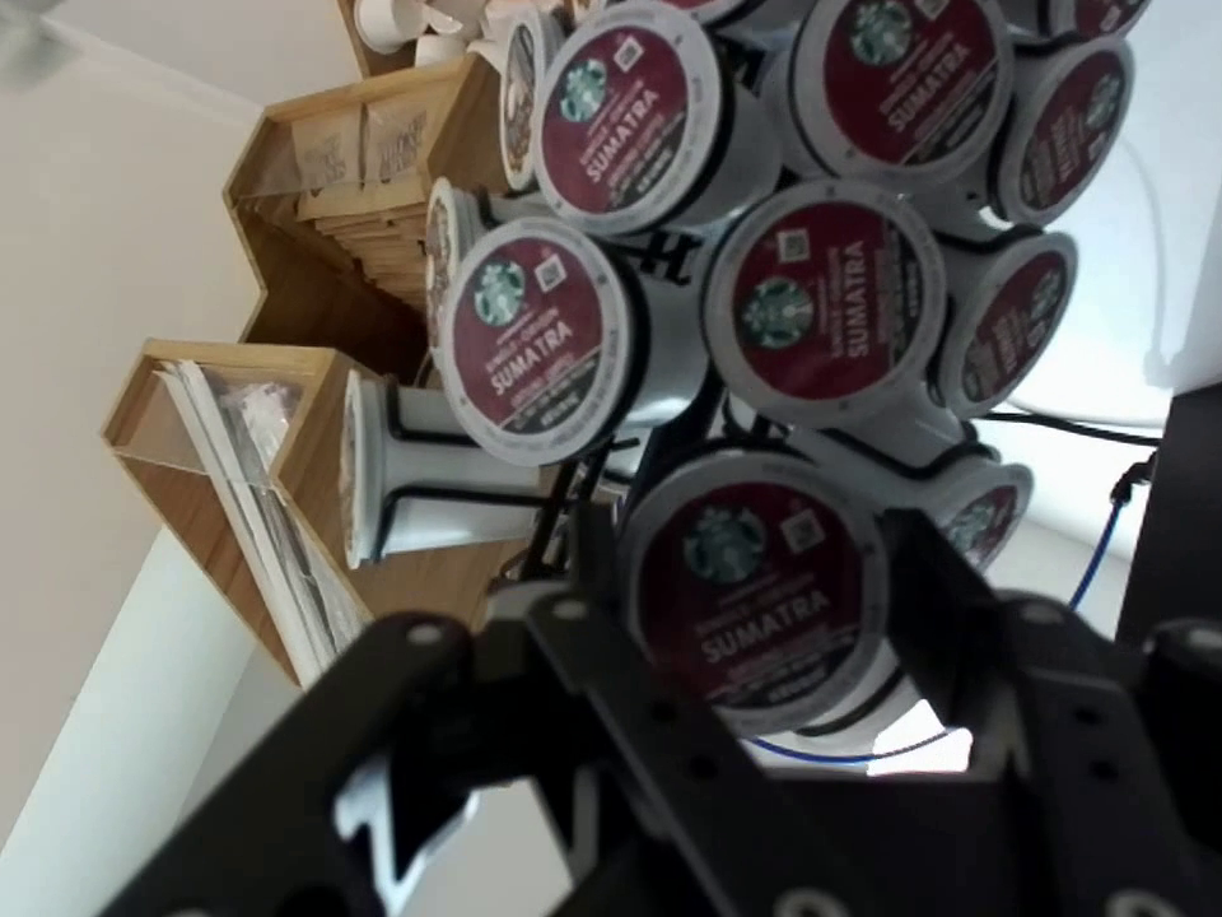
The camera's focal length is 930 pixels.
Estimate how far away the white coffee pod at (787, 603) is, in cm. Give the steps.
Physical size ~ 4.7 cm
Edge pixels: (654, 486), (865, 672)
Size in the image = sqrt((865 - 654)**2 + (672 - 486)**2) = 281 px
Depth = focal length * physical size / size in the image = 930 * 4.7 / 281 = 15.6 cm
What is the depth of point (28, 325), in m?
0.542
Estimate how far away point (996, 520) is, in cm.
20.5
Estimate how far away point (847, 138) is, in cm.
17.3
